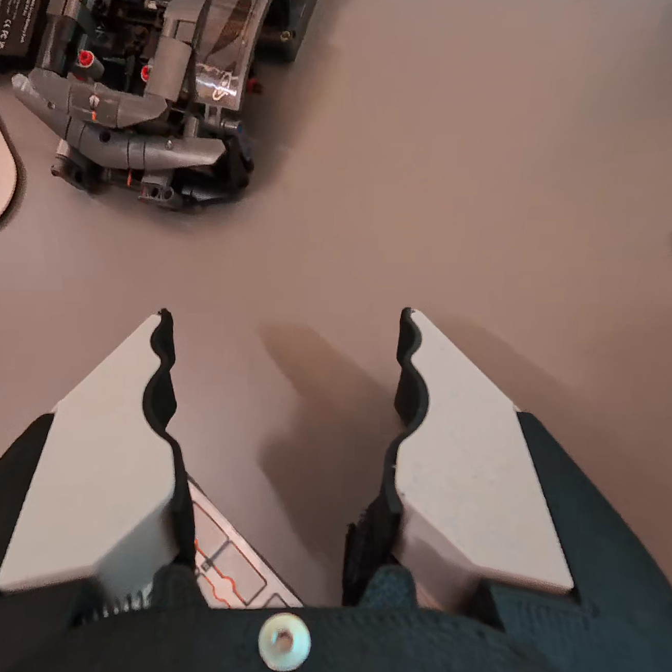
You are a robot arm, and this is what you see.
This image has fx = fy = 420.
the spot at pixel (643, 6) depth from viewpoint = 0.219 m
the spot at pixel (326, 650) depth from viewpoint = 0.047 m
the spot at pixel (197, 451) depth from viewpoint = 0.182 m
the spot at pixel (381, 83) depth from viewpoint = 0.216 m
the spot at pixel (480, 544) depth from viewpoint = 0.065 m
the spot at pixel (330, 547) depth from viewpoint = 0.173 m
